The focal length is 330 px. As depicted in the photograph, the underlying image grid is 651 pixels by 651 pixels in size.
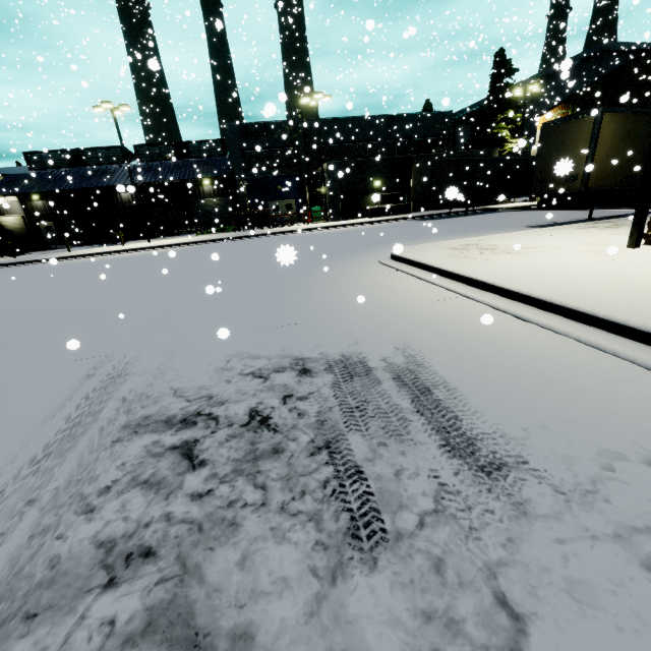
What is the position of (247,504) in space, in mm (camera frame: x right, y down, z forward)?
(-565, 1295, 2361)

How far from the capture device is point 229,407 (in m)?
3.54

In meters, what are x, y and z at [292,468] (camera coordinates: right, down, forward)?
(-0.27, 1.16, 2.64)

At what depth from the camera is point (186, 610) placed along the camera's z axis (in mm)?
1753

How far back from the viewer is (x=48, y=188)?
32656 mm

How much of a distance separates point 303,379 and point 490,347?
2.48m

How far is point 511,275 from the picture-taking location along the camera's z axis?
6570 millimetres

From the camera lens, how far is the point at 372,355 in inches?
172

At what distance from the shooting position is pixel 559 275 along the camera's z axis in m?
6.24

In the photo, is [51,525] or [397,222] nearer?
[51,525]

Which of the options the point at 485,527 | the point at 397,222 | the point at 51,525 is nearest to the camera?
the point at 485,527

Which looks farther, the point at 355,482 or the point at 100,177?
the point at 100,177

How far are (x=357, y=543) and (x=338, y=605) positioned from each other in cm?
35

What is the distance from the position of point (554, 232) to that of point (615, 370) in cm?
994

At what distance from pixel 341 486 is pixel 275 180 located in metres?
37.3

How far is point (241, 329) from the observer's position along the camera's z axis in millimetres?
5914

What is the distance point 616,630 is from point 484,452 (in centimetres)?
116

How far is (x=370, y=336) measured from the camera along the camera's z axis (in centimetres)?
498

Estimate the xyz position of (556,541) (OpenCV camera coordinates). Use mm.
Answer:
(1353, 1264, 1903)

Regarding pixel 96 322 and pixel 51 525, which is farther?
pixel 96 322

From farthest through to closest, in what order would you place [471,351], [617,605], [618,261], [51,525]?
[618,261], [471,351], [51,525], [617,605]

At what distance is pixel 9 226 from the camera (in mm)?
35031

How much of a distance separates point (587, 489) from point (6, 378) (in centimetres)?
703
